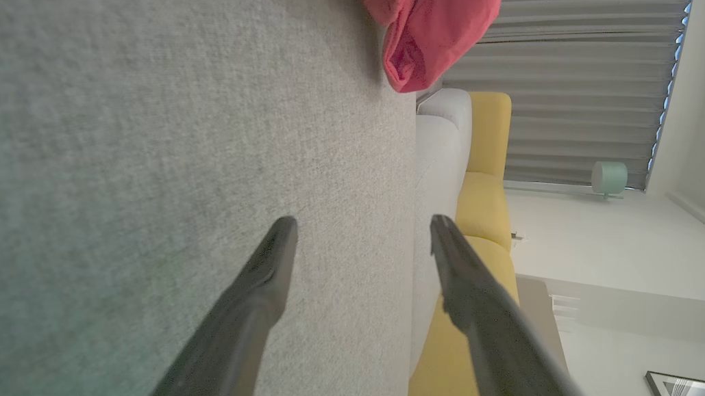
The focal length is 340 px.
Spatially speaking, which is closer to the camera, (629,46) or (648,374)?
(648,374)

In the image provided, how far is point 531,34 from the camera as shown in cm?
305.4

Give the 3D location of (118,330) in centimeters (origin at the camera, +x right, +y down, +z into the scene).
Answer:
(-5.8, 3.3, 8.3)

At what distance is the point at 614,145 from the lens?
311.8 centimetres

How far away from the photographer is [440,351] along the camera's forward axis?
995 millimetres

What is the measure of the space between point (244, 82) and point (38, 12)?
53mm

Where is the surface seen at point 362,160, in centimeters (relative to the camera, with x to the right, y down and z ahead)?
(0.6, -2.2, 19.8)

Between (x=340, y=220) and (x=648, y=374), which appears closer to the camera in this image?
(x=340, y=220)

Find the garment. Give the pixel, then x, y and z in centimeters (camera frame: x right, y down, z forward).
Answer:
[436, 14], at (4.2, -9.2, 16.5)

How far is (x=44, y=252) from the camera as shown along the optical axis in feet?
0.224

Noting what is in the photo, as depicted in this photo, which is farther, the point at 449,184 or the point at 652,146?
the point at 652,146

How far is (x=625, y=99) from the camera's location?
9.744 feet

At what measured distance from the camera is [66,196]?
0.231 ft

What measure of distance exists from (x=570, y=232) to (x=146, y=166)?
282.2 cm

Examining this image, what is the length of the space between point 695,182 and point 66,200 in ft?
13.530

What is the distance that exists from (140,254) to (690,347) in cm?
256.7

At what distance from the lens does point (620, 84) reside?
9.666 ft

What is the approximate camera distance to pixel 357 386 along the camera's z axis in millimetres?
229
